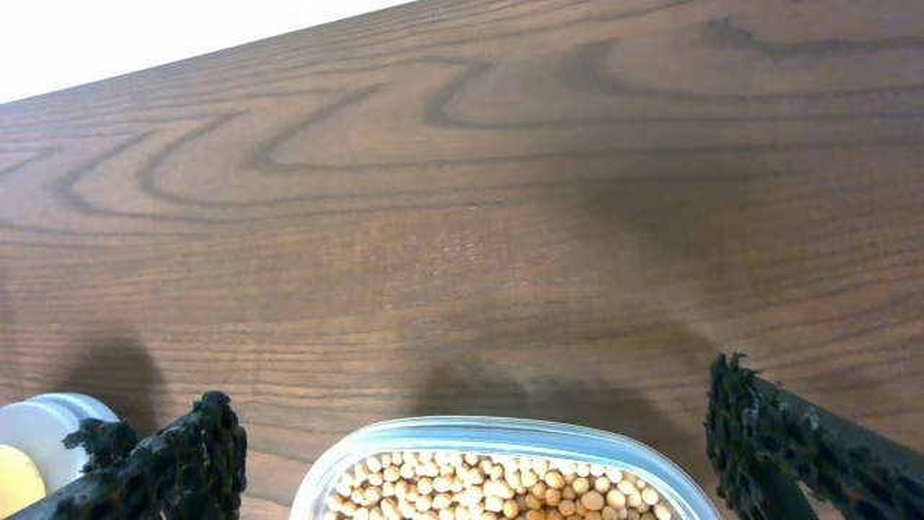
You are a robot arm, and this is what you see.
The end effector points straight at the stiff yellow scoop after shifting twenty-three centimetres to the left and fifteen centimetres down.
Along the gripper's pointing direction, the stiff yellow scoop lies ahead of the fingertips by ten centimetres.
